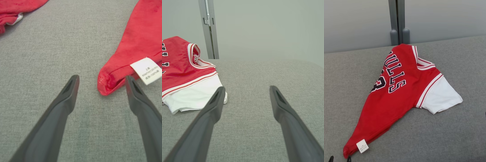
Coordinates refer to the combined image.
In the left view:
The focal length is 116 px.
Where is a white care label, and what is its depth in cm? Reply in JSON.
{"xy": [147, 70], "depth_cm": 13.5}
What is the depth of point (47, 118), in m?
0.065
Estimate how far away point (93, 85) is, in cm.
15.2
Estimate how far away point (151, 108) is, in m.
0.072
